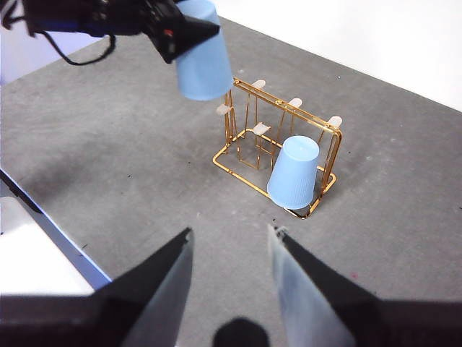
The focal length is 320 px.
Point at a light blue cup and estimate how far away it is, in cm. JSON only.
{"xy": [291, 183], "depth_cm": 50.8}
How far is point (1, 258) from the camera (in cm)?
53.3
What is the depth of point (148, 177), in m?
0.64
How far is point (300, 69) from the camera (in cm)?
86.4
